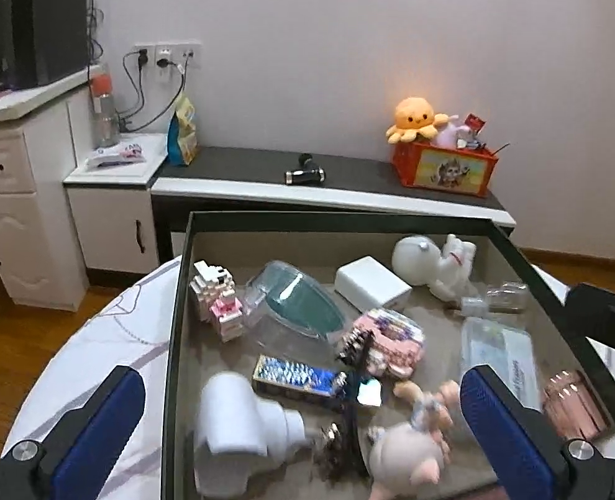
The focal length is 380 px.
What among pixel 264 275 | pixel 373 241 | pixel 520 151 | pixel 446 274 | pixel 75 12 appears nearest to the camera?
pixel 264 275

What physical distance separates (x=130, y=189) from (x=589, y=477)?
1.160 meters

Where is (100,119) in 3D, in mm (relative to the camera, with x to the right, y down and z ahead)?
(-716, -458, 1137)

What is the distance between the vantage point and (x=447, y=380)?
250mm

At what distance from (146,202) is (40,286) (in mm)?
496

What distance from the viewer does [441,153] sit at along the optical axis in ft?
3.857

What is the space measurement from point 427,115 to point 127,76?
104.8 cm

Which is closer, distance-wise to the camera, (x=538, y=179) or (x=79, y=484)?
(x=79, y=484)

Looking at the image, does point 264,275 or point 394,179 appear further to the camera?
point 394,179

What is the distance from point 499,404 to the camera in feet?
0.273

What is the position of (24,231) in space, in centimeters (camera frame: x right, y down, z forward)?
(-85.4, -6.0, 92.9)

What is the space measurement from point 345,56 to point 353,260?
3.586 feet

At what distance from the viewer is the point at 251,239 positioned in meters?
0.308

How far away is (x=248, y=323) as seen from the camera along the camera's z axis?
0.246m

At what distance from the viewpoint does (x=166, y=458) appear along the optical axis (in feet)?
0.457

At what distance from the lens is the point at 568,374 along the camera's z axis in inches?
8.08

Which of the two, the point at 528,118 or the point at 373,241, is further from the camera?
the point at 528,118

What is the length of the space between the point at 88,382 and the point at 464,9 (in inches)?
57.22

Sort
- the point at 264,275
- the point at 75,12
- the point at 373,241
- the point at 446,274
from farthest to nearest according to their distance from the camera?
the point at 75,12, the point at 373,241, the point at 446,274, the point at 264,275

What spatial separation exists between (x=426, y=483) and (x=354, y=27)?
130.7 centimetres

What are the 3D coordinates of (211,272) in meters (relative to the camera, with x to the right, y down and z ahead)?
(-0.064, 0.015, 0.252)

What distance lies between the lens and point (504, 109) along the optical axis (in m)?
1.286

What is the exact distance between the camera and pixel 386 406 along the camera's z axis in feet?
0.749
